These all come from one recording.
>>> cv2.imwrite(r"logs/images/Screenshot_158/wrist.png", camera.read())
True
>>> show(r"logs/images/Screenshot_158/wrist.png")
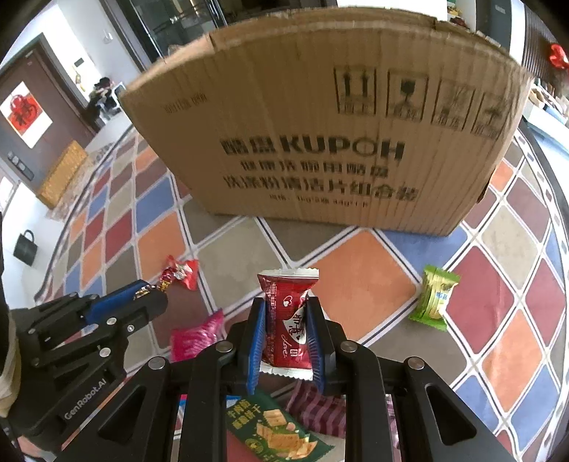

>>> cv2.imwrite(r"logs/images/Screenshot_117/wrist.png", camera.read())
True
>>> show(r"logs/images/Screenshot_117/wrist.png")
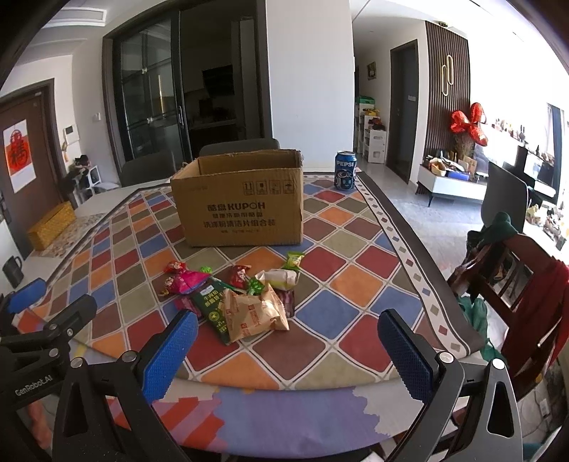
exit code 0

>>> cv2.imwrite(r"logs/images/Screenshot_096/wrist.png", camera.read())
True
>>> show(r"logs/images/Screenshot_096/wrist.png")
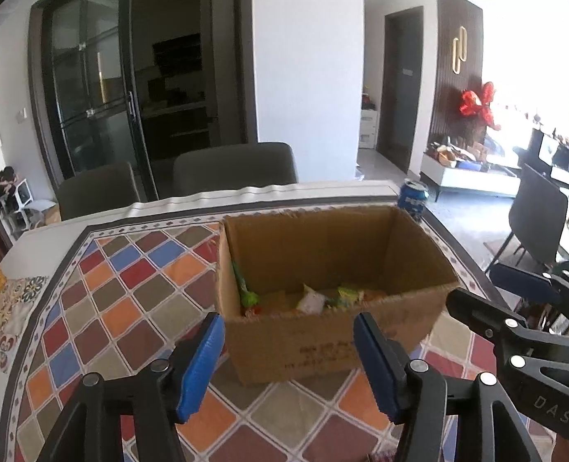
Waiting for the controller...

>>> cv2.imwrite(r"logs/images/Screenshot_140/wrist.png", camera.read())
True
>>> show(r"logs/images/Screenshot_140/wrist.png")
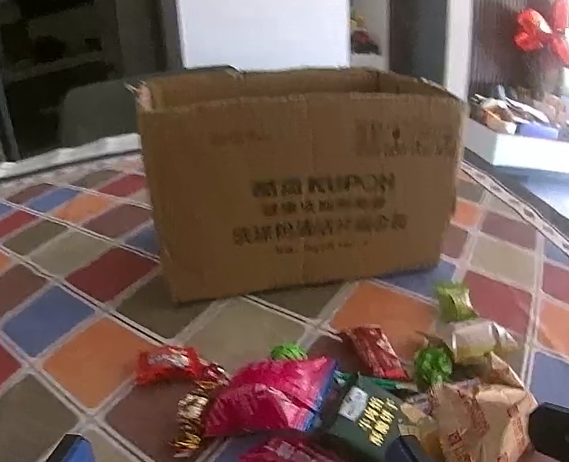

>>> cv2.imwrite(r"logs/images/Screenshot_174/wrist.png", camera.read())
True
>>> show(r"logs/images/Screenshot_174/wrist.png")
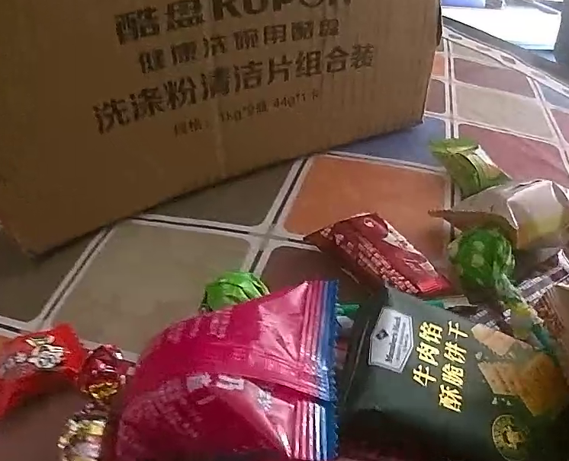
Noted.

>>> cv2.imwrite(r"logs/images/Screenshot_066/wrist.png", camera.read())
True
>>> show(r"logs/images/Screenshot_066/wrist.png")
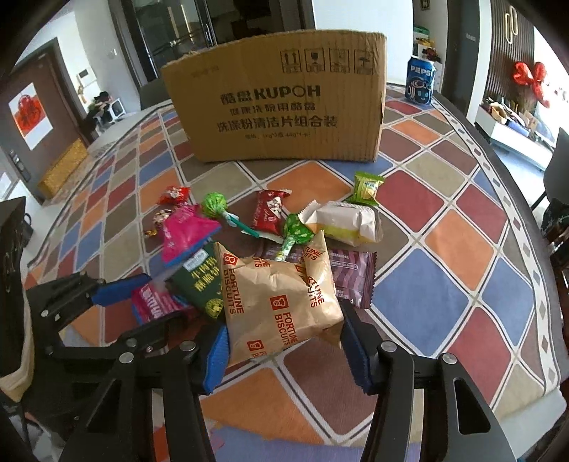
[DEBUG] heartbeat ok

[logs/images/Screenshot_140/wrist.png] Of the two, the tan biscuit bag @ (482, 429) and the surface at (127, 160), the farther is the surface at (127, 160).
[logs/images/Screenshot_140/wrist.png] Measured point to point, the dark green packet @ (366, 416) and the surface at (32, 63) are 381 centimetres apart.
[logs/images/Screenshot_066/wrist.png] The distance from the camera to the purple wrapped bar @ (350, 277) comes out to 15 centimetres.
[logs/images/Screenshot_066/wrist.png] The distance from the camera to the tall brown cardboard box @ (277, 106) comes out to 19 centimetres.
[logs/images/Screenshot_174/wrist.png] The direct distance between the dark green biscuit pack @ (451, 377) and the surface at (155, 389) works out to 7 centimetres.
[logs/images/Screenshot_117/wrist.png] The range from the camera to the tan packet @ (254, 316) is 25 centimetres.
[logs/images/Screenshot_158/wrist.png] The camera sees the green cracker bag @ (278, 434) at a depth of 10 centimetres.
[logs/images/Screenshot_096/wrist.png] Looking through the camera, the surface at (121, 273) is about 44 centimetres away.
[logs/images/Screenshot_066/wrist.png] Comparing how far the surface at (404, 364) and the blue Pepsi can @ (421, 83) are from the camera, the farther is the blue Pepsi can @ (421, 83).
